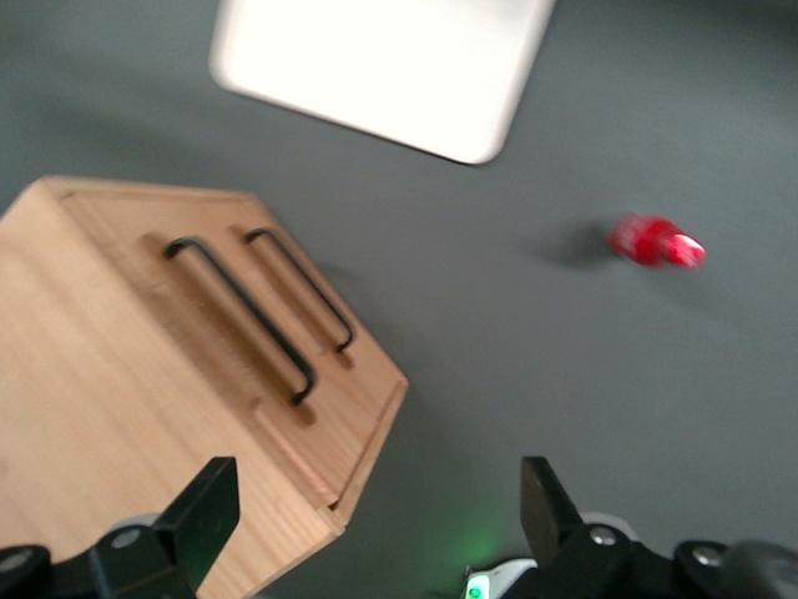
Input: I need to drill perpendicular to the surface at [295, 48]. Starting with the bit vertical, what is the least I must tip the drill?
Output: ~1 degree
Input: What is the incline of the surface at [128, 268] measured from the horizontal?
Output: ~90 degrees
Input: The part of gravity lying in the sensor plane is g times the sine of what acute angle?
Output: ~16 degrees
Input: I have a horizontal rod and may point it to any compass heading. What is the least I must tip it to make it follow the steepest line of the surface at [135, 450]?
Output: ~1 degree
